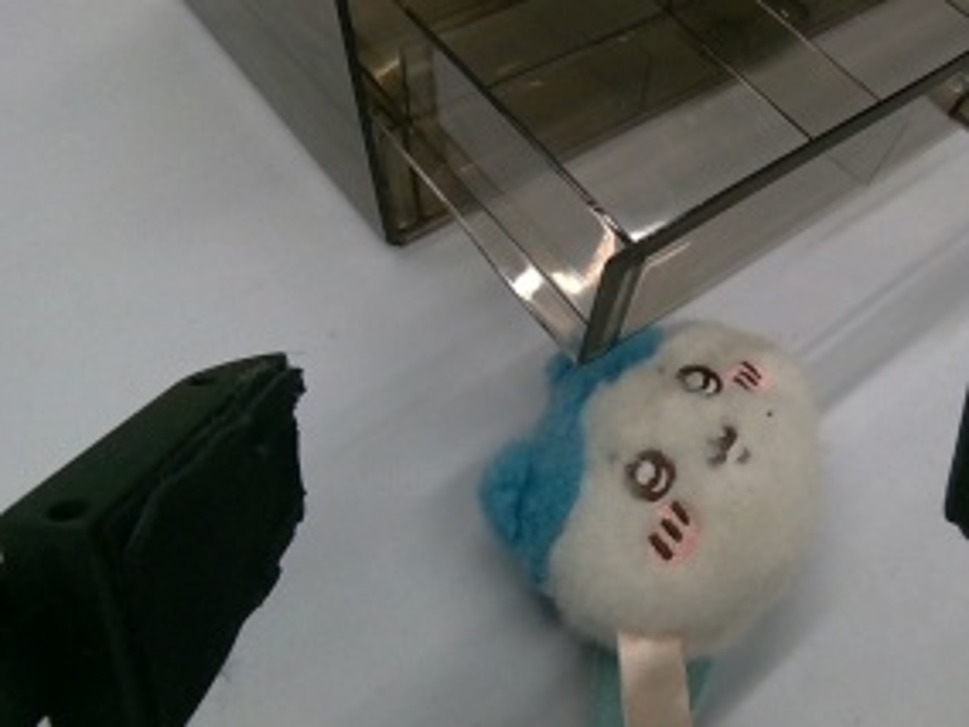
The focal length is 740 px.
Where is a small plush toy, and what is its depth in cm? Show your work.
Position in the image: (649, 496)
Edge pixels: (535, 587), (813, 483)
Size in the image = √((813 - 535)² + (587 - 483)²) = 297 px
Actual size ≈ 5.0 cm
Depth = focal length · actual size / size in the image = 740 · 5.0 / 297 = 12.5 cm
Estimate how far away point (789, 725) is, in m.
0.133
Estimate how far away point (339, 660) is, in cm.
13.3
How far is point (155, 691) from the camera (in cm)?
6.4
